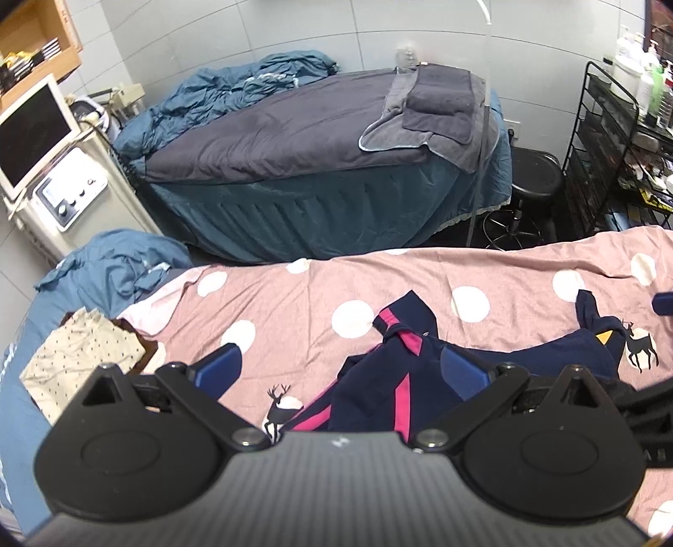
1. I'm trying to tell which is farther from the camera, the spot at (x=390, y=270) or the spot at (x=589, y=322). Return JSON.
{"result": "spot at (x=390, y=270)"}
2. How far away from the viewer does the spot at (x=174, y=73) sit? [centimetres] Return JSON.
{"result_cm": 139.7}
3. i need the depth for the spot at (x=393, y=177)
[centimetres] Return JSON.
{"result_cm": 81.7}
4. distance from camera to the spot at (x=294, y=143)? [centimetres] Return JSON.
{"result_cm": 86.9}
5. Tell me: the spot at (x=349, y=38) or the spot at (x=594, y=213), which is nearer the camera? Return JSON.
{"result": "spot at (x=594, y=213)"}
